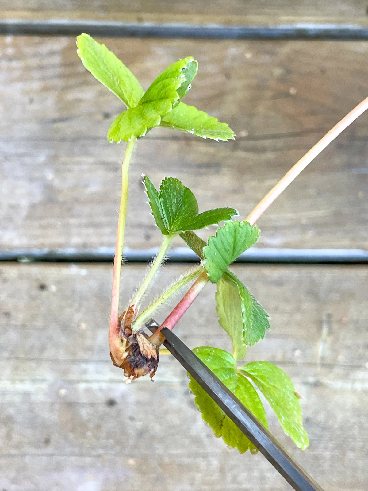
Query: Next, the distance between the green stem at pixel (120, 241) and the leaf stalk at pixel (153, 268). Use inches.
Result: 0.5
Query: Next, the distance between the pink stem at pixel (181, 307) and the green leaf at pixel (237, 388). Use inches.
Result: 1.2
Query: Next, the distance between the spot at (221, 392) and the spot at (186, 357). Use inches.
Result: 0.5
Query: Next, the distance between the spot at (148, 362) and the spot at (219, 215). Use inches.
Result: 1.9
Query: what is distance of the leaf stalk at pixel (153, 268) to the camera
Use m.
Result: 0.144
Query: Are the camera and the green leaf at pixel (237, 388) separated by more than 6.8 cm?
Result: Yep.
